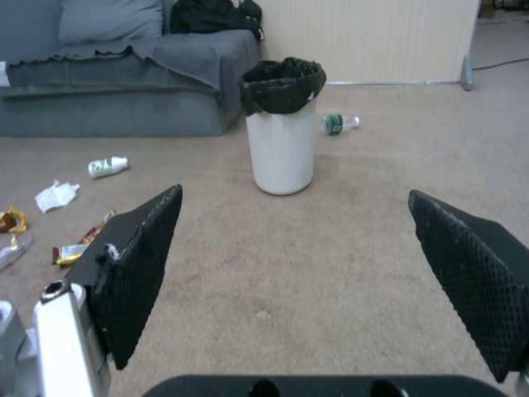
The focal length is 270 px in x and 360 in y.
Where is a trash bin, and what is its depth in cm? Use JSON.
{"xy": [280, 91], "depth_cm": 69.0}
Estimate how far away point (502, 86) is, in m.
1.416
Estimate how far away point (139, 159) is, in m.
1.133
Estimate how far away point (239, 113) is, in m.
1.390
